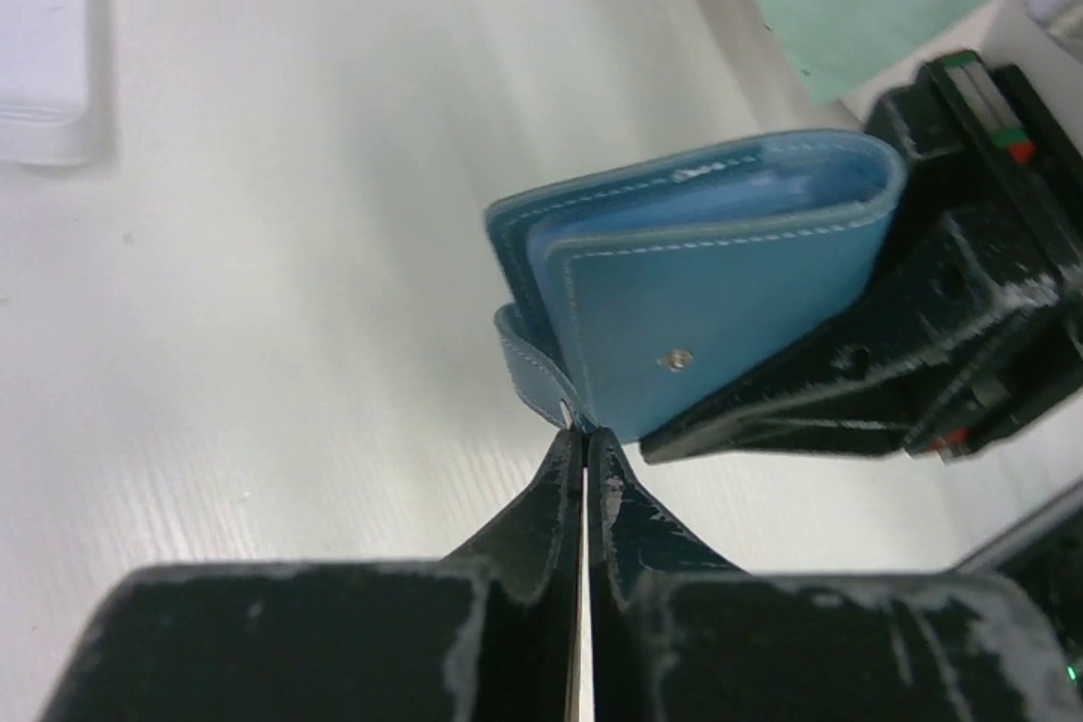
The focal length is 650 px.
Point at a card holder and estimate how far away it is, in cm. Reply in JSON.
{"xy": [685, 256], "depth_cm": 12.4}
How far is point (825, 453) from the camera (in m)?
0.201
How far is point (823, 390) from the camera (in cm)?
16.1
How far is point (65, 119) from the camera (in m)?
0.216
